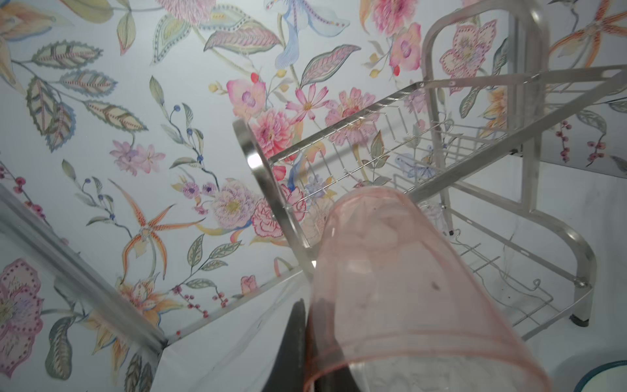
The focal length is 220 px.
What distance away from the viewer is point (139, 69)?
42.6 centimetres

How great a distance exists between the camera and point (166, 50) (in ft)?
1.404

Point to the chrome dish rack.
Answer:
[441,142]

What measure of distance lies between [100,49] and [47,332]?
1.651 feet

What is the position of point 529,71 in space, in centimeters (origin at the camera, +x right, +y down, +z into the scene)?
(23.9, -12.2, 24.0)

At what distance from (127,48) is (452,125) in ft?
2.658

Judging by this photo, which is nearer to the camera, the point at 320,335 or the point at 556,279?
the point at 320,335

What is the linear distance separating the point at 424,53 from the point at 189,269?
68.3 centimetres

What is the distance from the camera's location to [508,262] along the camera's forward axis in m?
0.419

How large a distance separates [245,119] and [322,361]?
508 mm

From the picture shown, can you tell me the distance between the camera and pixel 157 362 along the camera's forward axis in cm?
59.4

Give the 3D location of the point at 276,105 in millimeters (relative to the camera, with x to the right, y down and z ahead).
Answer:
(-79, -185, 515)

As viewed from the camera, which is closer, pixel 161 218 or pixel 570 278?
pixel 570 278

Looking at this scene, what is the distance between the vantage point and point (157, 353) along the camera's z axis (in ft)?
1.950

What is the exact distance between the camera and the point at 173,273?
0.570 meters

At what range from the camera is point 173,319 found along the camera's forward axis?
1.998ft

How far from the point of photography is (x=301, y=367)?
6.3 centimetres

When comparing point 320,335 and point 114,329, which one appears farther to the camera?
point 114,329
